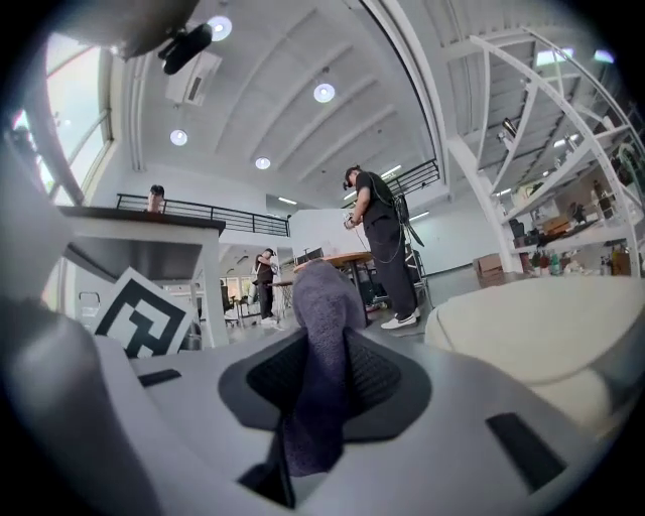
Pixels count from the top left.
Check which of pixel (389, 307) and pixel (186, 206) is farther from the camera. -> pixel (186, 206)
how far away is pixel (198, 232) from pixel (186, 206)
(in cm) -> 542
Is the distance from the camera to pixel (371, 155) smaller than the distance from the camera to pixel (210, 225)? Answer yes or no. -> no
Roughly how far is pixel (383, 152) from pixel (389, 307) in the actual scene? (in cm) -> 677
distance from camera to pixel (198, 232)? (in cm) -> 42
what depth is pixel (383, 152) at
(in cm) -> 586
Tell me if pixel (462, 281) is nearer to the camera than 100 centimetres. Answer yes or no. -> no
